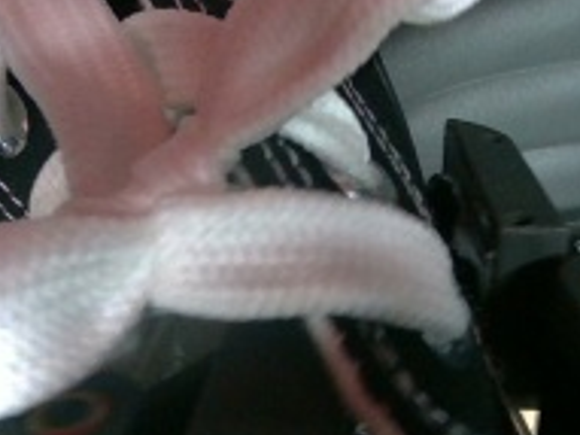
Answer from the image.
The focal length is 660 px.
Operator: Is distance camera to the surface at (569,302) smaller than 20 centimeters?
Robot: yes
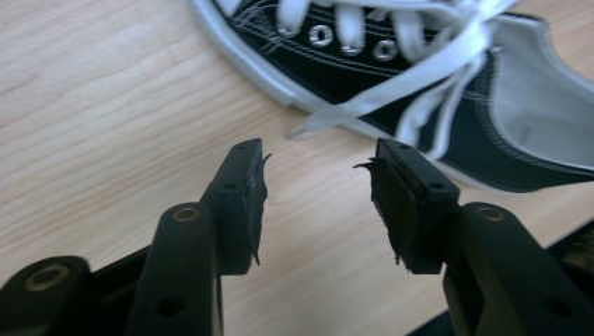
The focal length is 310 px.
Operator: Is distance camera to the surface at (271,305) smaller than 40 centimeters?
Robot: yes
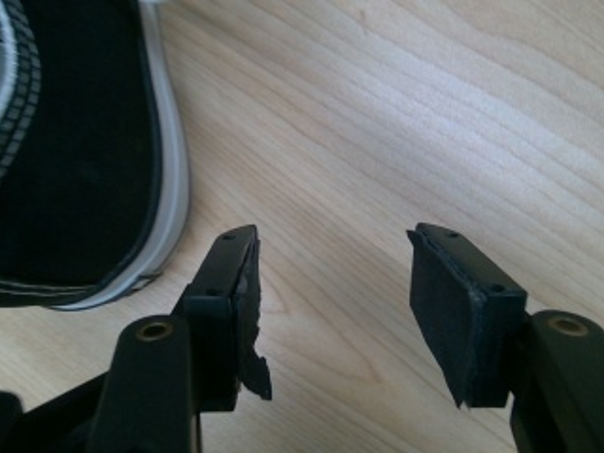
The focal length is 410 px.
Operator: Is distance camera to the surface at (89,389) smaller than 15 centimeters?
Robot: yes
